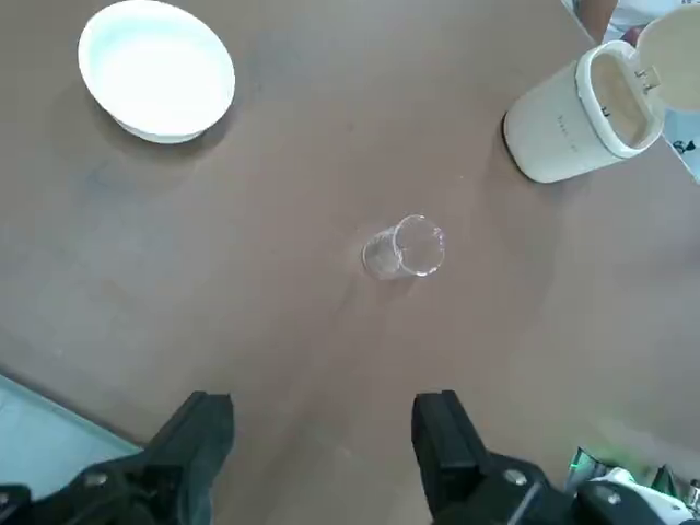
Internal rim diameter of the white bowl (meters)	0.108
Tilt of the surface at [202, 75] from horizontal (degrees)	32
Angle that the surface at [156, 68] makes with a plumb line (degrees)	84
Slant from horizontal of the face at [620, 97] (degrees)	55
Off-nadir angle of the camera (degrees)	27
